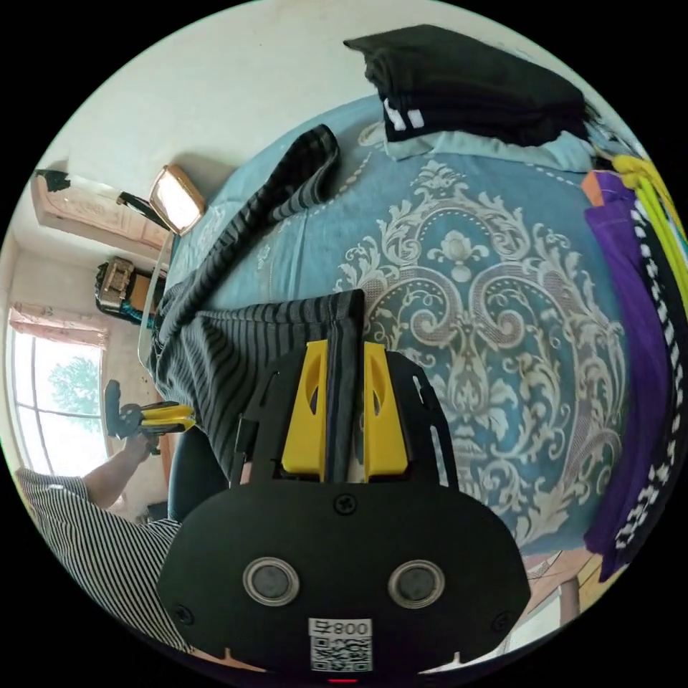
From the camera, how far is point (407, 283)?
A. 0.181 m
B. 0.320 m
A. 0.181 m
Is point (459, 409) at a shallower depth than point (390, 520)?
A. Yes
B. No
B. No
What is the depth value of point (448, 295)?
A. 0.160 m
B. 0.340 m
A. 0.160 m
between point (313, 241) and point (512, 336) which is further from camera
A. point (313, 241)
B. point (512, 336)
A. point (313, 241)
How far away does point (302, 247) sit from the point where this was shot?
A. 0.385 m
B. 0.263 m
C. 0.180 m
B. 0.263 m
